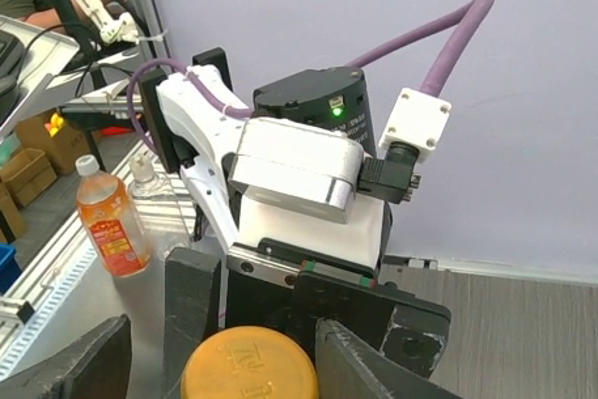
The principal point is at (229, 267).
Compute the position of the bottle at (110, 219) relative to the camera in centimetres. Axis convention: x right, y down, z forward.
[-17.7, -7.2, 76.2]
